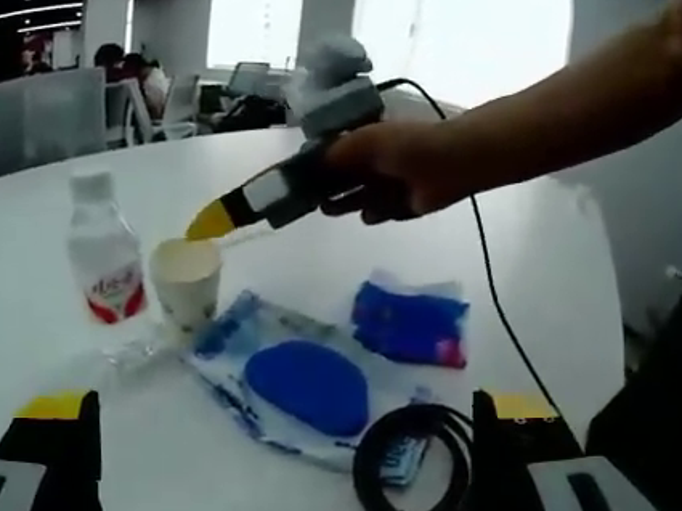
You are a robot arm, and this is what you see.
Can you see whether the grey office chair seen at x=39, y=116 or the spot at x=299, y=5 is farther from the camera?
In this photo, of the grey office chair seen at x=39, y=116 and the spot at x=299, y=5, the more distant one is the spot at x=299, y=5.
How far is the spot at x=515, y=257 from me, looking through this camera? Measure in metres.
The z-distance from the camera to the spot at x=515, y=257 is 0.554 m.
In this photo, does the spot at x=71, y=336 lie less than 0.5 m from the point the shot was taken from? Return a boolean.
True
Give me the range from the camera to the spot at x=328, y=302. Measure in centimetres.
Seen from the camera, the spot at x=328, y=302 lies at a depth of 38.5 cm.
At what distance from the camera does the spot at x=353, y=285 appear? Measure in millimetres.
The z-distance from the camera to the spot at x=353, y=285 is 422 mm.
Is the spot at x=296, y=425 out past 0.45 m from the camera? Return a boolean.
False
